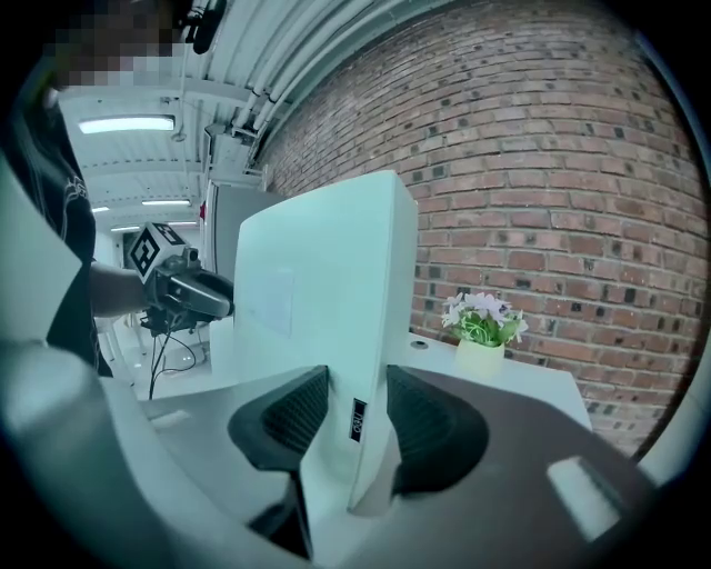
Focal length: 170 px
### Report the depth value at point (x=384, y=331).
Around 10.1 centimetres

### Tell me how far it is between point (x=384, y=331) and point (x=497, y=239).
Around 52.2 centimetres

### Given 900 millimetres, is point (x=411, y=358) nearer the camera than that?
Yes

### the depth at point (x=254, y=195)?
Around 99.1 centimetres

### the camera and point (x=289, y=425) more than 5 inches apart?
No

